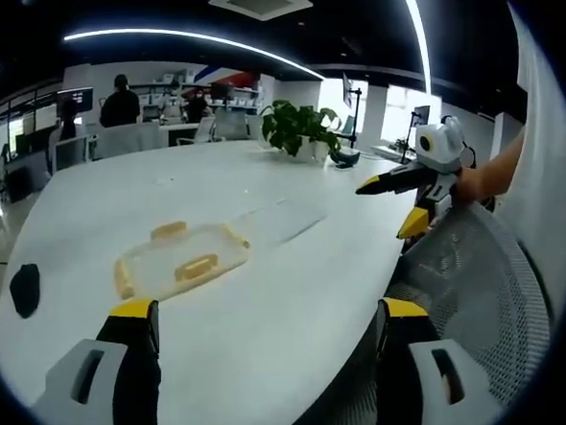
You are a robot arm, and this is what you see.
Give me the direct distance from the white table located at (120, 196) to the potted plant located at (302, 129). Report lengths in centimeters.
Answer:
73.5 cm
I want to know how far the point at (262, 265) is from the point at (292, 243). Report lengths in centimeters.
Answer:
7.7 cm
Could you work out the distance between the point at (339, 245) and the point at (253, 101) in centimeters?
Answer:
623.0 cm or so.
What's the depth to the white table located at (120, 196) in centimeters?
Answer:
40.0 cm, roughly.
